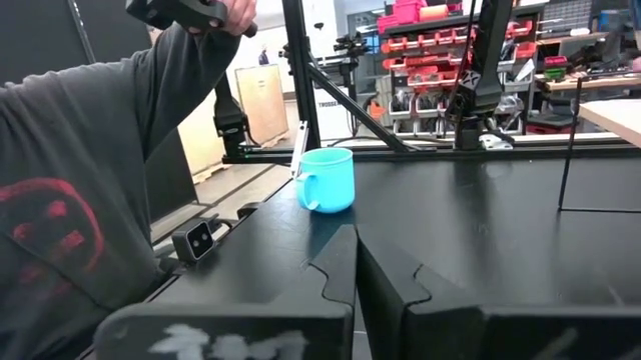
Input: left or right: which way must the handle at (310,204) be moved to line up with the gripper?
Options: left | right
Output: right
Input: Is the mug outside the sphere of radius 11 in centered on the gripper fingertips?
Options: No | Yes
Output: Yes
